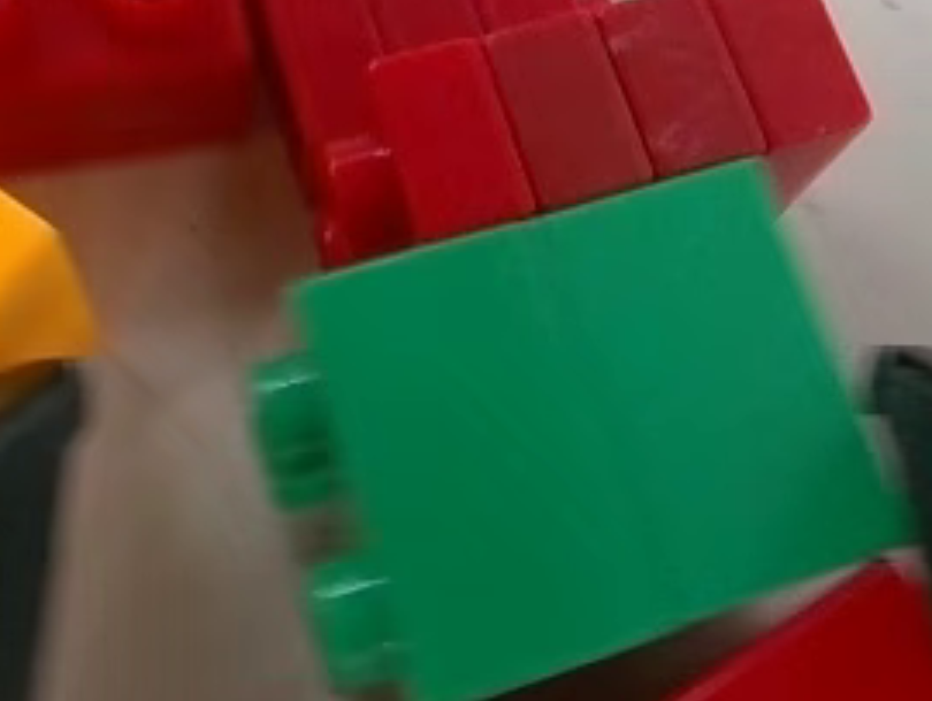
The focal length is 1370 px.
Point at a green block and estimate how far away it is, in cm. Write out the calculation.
Position in the image: (578, 426)
Edge pixels: (490, 230), (636, 647)
Span in pixels = √((636 − 490)² + (647 − 230)²) = 442 px
Real span ≈ 3.1 cm
Depth = focal length × real span / span in pixels = 1370 × 3.1 / 442 = 9.6 cm
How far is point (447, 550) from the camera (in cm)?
9.3
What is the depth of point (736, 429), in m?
0.098
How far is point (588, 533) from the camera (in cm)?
9.4
